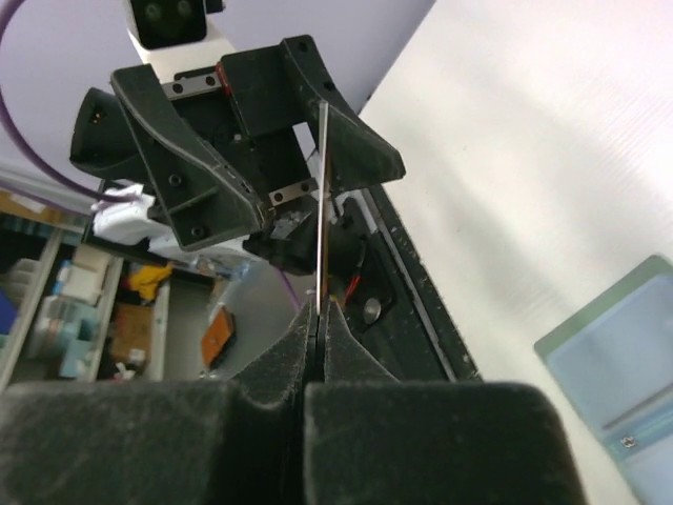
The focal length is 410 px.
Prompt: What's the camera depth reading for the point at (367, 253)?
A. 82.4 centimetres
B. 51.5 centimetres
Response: B. 51.5 centimetres

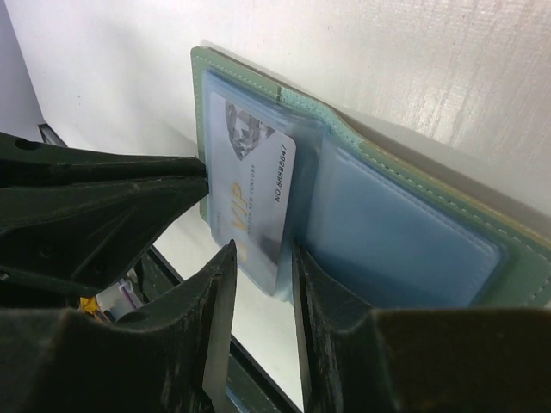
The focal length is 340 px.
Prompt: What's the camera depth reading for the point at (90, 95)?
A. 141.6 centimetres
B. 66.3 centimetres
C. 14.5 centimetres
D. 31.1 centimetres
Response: D. 31.1 centimetres

